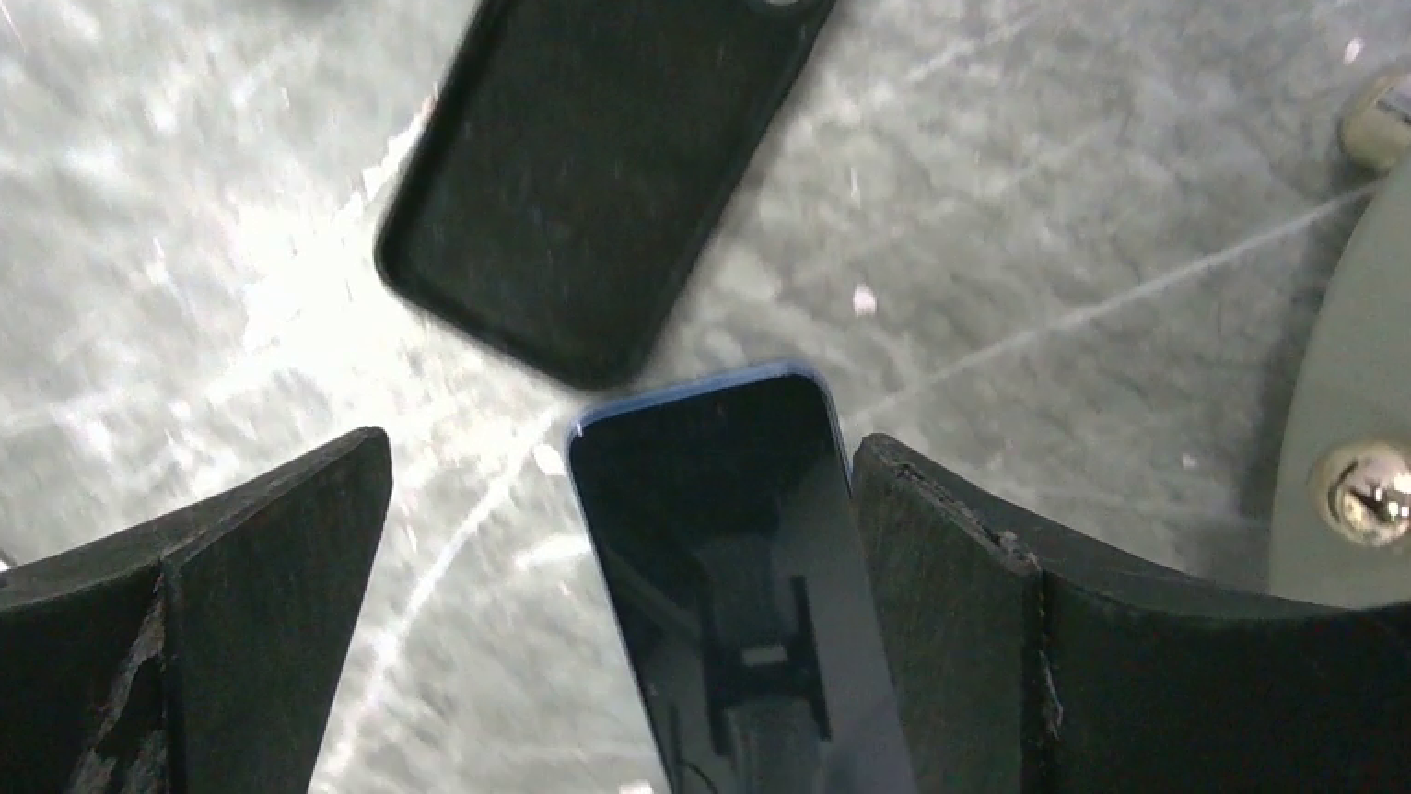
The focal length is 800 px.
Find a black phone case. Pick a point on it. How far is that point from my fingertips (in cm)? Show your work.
Where the fingertips would meet: pixel (620, 449), depth ≈ 14.9 cm
Black phone case: pixel (629, 61), depth ≈ 20.0 cm
Forward = object depth - fingertip depth = 20.0 - 14.9 = 5.1 cm
Right of the fingertips ≈ 0.0 cm
Down from the fingertips ≈ -9.0 cm
Distance = √(forward² + right² + down²) = √(5.1² + 0.0² + (-9.0)²) = 10.3 cm
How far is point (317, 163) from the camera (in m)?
0.211
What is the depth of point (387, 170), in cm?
21.1
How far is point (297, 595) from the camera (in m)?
0.111
